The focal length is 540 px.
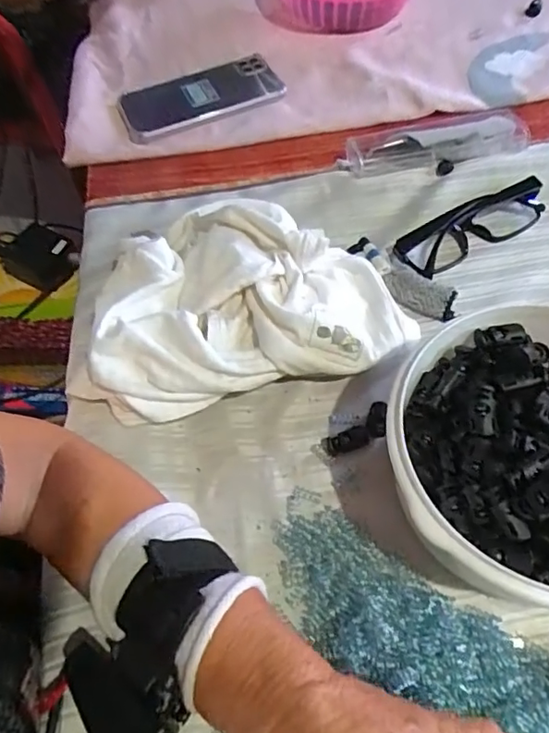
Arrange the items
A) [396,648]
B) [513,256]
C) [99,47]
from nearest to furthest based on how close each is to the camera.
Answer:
1. [396,648]
2. [513,256]
3. [99,47]

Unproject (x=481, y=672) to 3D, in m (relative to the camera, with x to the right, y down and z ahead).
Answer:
(0.104, 0.152, 0.269)

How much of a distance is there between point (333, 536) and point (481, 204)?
0.971ft

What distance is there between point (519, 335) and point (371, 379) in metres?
0.10

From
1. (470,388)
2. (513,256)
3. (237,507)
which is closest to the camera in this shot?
(470,388)

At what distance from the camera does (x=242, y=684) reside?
211mm

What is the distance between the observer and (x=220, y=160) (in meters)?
0.55

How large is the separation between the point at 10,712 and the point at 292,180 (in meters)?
0.44

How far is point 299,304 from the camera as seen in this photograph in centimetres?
38.0

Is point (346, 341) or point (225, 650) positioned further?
point (346, 341)

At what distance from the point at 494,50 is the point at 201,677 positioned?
69.1 centimetres

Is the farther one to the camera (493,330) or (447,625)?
(493,330)

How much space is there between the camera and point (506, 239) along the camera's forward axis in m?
0.45

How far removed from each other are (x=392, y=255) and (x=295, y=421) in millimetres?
168

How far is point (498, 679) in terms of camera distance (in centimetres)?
26.8

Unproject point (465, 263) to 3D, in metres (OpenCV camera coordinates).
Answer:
(0.154, -0.083, 0.436)

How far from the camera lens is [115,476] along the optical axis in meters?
0.29

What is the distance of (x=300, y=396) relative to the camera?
1.233 feet

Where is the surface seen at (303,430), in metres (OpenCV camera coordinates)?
(0.020, 0.043, 0.365)

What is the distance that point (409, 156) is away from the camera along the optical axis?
1.568ft

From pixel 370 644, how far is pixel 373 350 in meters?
0.18

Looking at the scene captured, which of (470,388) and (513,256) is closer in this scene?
(470,388)

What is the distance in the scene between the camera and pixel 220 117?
0.61 metres
